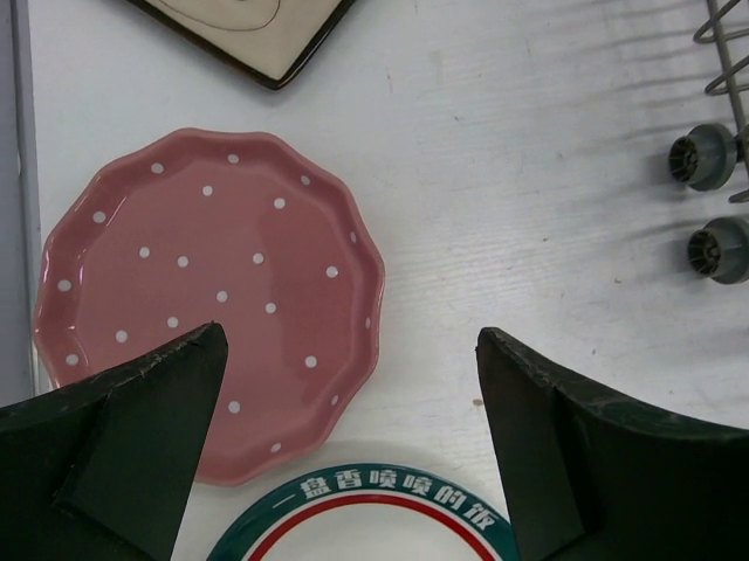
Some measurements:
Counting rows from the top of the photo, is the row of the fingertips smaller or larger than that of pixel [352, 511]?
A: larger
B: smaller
B
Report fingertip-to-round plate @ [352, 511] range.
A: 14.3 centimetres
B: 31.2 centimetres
A
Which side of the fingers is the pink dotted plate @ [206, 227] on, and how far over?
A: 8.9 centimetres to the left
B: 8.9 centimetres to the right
A
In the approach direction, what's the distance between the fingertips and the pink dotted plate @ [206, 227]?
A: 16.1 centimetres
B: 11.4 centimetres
B
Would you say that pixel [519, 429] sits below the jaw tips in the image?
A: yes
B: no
A
